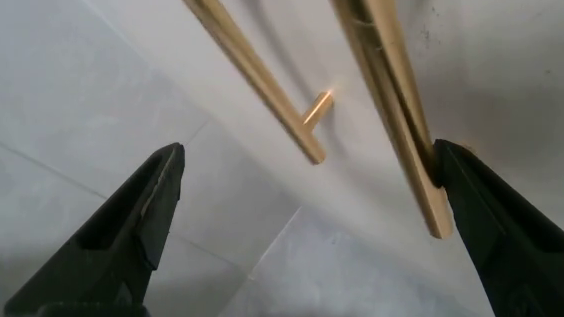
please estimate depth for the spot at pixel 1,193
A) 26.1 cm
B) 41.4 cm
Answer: B
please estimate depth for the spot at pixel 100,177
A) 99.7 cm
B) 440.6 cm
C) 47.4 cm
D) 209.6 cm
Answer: C
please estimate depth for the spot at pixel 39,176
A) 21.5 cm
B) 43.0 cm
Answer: B
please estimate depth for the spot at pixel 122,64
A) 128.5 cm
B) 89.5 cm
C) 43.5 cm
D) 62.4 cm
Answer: C
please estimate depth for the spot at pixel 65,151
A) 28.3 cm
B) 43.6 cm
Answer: B
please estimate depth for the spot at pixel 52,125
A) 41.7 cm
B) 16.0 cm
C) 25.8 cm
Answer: A
